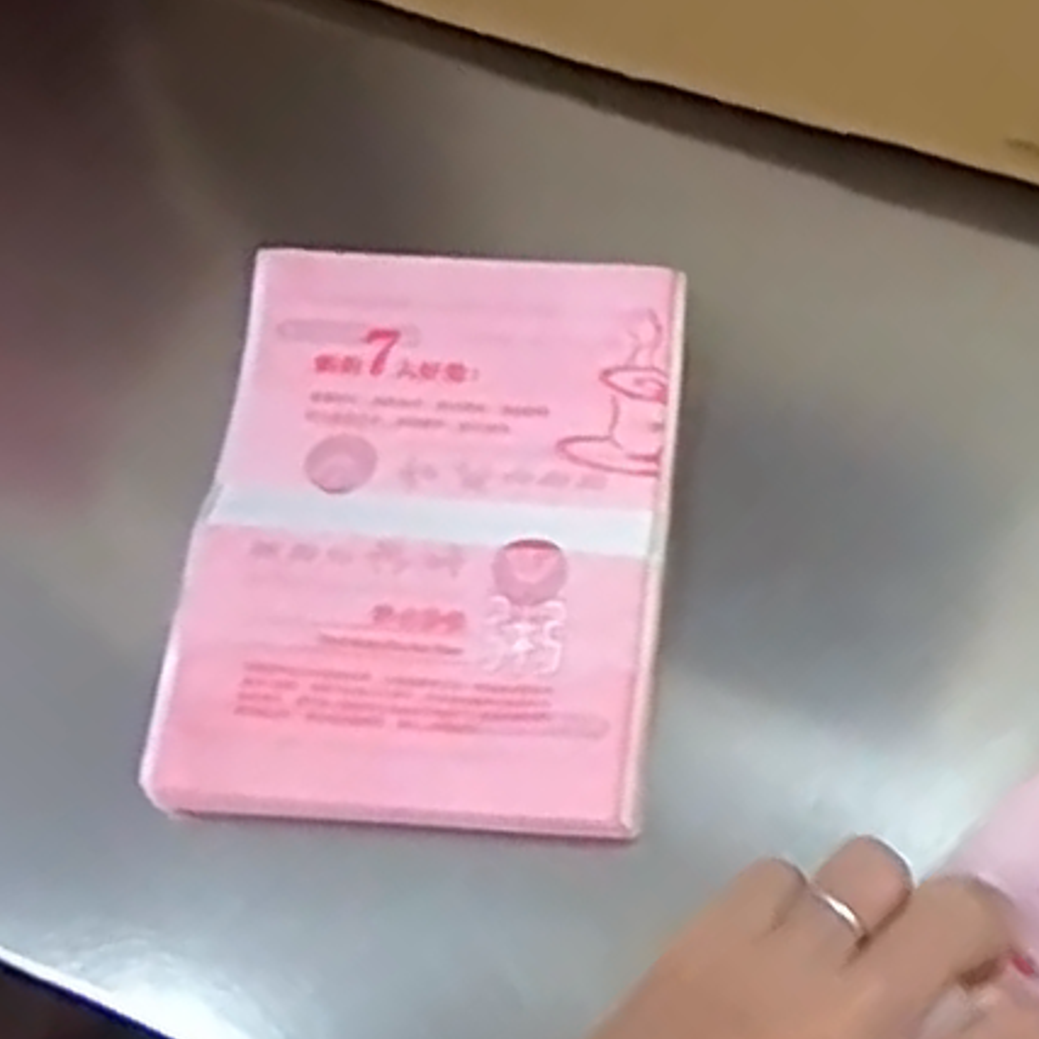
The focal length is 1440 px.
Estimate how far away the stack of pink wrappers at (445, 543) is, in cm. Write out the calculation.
Edges: (411, 255), (411, 824)
Actual size ≈ 15.3 cm
Size in pixels = 824 - 255 = 569 px
Depth = focal length · actual size / size in pixels = 1440 · 15.3 / 569 = 38.7 cm
